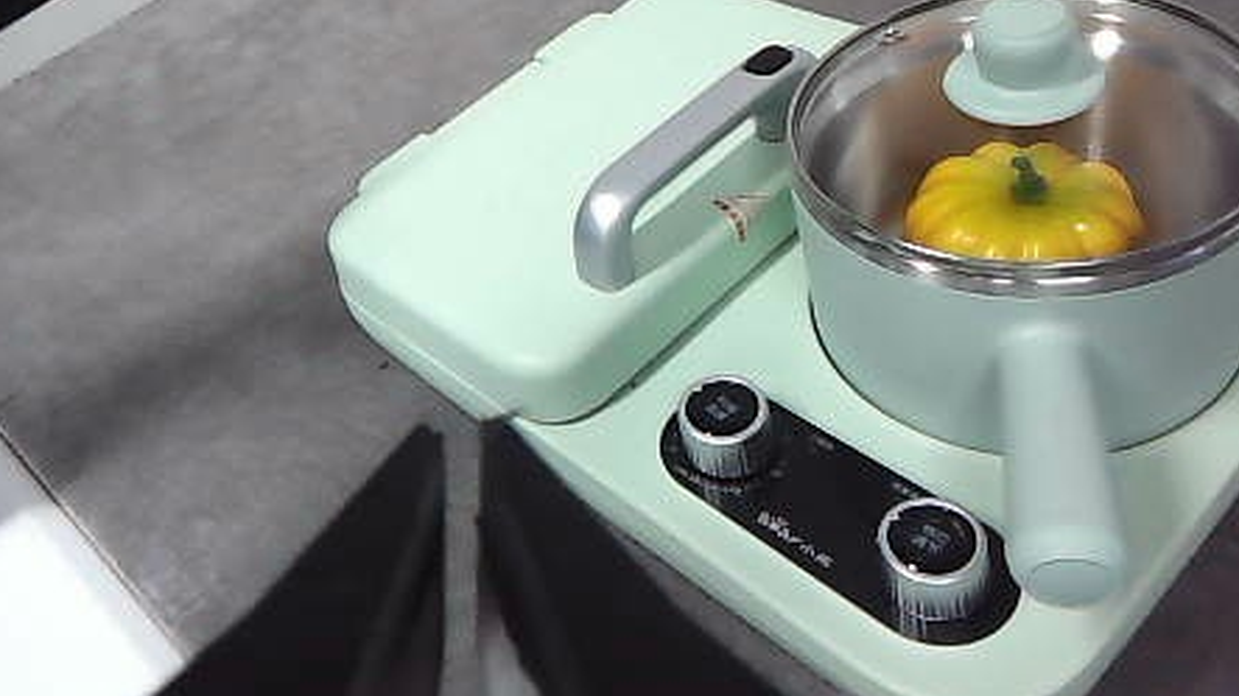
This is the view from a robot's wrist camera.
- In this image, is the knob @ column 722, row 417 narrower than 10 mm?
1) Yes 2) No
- 2
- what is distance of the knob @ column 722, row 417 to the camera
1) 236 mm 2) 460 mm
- 2
